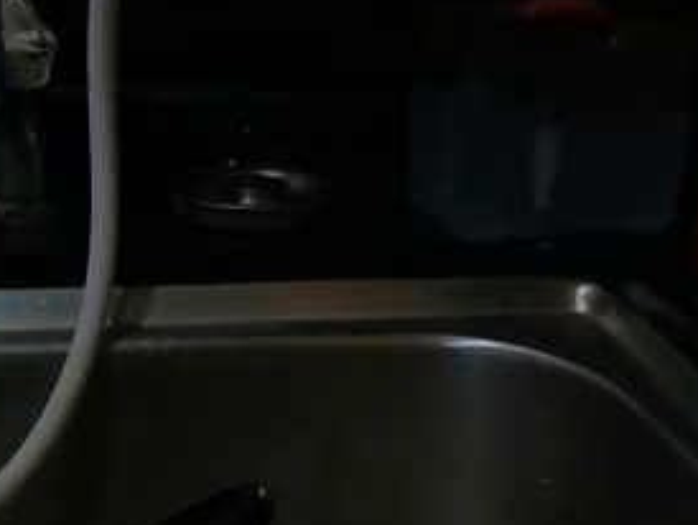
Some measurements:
### Say the depth of the spot at <393, 291>. Use a full sentence.
In this image, the depth of the spot at <393, 291> is roughly 47.3 cm.

### Can you tell how far the spot at <98, 516> is from the camera? Use a full sentence.
The camera is separated from the spot at <98, 516> by 46.1 cm.

### From this vantage point, how far off is the spot at <480, 141>? Use a full sentence.
Judging by eye, the spot at <480, 141> is 47.9 cm from the camera.

### At what distance from the camera does the spot at <406, 296> appear? Use a full sentence.
The camera is separated from the spot at <406, 296> by 47.3 cm.

### I'd like the distance from the camera to the spot at <505, 381>. Use a full sentence.
Looking through the camera, the spot at <505, 381> is about 45.4 cm away.

